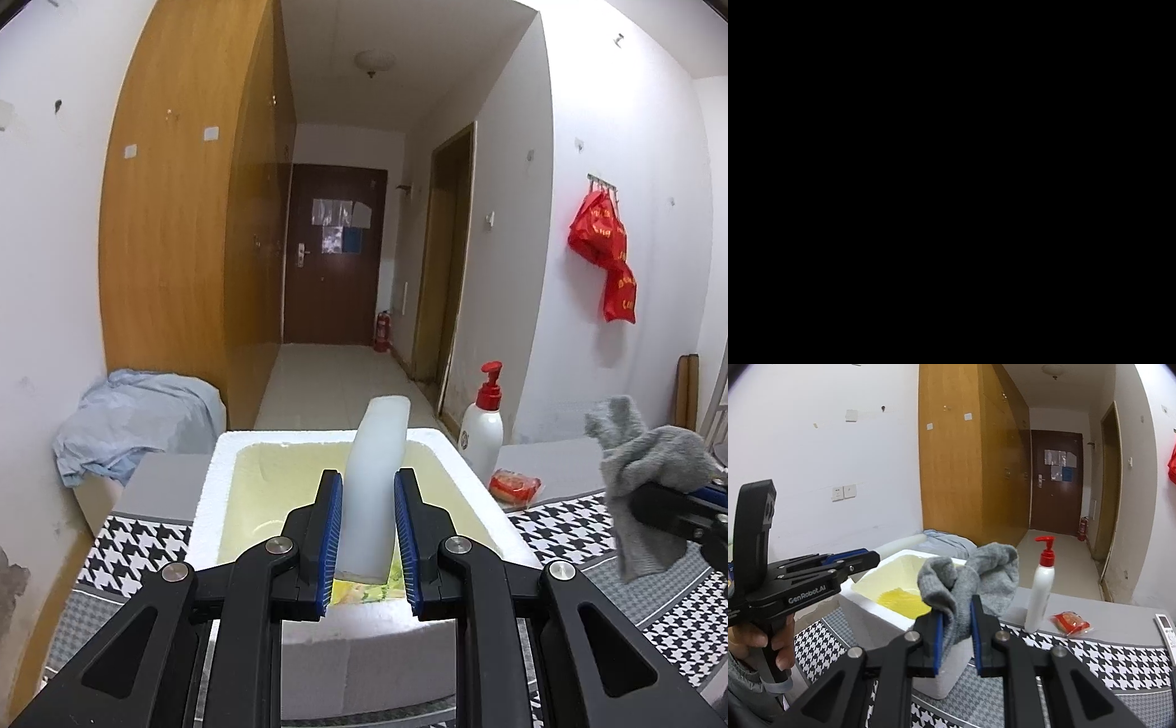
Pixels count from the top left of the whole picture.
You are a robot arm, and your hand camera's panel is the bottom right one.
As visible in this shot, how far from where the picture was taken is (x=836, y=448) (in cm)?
88.8

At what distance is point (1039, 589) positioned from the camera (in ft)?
0.997

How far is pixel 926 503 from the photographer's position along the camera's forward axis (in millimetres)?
1661

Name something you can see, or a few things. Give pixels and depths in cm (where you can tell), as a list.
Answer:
- houndstooth cloth (1095,653): 24.4 cm
- white remote (1170,635)
- red cap (1047,559): 30.2 cm
- red snack packet (1071,622): 31.6 cm
- grey sock (975,579): 12.3 cm

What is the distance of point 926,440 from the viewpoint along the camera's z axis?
4.709ft

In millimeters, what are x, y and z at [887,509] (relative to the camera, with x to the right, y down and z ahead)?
(-487, -280, 1355)

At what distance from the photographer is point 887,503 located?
1.348 m

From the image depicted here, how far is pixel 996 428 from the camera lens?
1430mm

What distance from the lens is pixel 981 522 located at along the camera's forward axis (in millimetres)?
1443

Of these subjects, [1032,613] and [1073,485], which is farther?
[1073,485]

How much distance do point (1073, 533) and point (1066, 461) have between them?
1394 millimetres

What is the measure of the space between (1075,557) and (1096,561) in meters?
0.359

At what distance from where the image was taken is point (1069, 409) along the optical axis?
238.3 cm

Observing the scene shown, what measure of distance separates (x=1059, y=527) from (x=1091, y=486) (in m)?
1.065

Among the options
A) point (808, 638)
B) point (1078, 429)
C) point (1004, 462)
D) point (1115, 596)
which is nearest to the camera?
point (808, 638)

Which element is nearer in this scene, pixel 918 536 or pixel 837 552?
pixel 837 552

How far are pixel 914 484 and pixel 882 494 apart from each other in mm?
360

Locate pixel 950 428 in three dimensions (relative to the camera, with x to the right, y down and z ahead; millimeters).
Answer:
(-17, -928, 1298)
